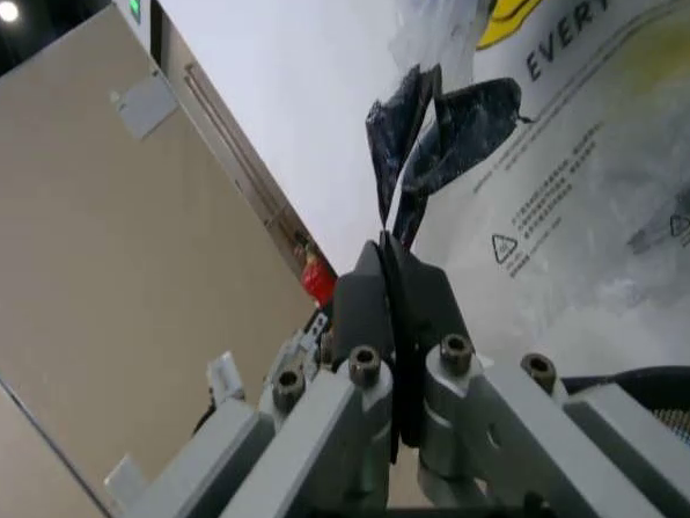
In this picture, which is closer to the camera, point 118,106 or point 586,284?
point 586,284

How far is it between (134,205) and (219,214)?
0.443 metres

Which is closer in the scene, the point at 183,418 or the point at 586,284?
the point at 586,284

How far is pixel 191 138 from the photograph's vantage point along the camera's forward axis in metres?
2.180

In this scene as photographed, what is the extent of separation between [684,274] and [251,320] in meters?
2.037

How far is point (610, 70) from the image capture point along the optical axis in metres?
0.376

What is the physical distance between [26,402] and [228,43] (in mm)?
1803

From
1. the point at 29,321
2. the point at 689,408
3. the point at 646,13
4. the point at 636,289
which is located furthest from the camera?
the point at 29,321

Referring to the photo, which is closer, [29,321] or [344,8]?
[344,8]

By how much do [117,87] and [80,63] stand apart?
19.6cm

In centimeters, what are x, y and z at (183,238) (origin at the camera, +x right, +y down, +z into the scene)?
(-91.5, -8.8, 210.1)

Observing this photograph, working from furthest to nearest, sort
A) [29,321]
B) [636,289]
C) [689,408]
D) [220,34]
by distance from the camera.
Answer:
[29,321] → [220,34] → [689,408] → [636,289]

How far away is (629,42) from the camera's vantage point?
358mm

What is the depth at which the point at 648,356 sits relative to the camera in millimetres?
541

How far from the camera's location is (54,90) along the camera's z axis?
6.334ft

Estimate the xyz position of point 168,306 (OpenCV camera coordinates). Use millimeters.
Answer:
(-969, 195, 2034)

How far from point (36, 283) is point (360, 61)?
198.1 cm

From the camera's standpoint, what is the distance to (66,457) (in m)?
1.794

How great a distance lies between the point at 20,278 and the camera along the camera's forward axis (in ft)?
5.856

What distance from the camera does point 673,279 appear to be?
41.7 centimetres

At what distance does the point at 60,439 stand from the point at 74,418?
0.288 ft

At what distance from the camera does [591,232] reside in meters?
0.447

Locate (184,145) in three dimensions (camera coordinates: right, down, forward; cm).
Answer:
(-93.6, -49.5, 216.1)
